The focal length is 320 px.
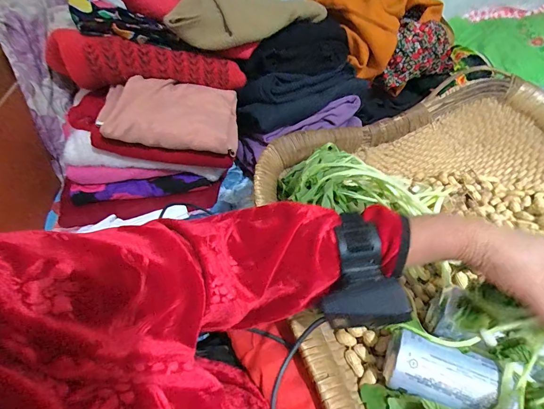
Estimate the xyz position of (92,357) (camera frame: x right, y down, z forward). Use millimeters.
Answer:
(-100, 85, 180)

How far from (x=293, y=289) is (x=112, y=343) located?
151 millimetres

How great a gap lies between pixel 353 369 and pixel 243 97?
529 mm

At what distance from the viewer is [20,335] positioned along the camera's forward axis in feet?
0.535

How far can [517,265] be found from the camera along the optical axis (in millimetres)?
255

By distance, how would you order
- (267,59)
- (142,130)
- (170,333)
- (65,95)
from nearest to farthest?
(170,333), (142,130), (267,59), (65,95)

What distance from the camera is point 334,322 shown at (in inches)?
10.82

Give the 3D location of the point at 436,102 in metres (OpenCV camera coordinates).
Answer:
(0.283, -0.176, 0.555)

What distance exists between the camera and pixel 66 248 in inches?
7.98

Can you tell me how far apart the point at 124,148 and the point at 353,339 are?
1.591 ft

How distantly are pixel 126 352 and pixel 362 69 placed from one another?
0.721 metres

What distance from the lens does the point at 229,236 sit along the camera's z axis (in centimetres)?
28.4

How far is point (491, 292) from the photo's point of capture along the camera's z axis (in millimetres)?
311

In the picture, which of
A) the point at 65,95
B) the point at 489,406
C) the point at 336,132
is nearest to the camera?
the point at 489,406

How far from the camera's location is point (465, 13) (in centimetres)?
126.4

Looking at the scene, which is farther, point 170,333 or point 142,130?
point 142,130

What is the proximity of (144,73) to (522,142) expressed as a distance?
69.2 cm

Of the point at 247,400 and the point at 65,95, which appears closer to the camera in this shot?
the point at 247,400

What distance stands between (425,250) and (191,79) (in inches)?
20.64

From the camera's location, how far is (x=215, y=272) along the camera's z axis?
0.812ft

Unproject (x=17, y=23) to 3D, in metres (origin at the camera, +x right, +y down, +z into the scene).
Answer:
(-0.527, -0.374, 0.665)

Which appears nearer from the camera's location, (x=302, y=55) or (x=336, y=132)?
(x=336, y=132)

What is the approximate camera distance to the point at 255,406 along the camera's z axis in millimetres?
301
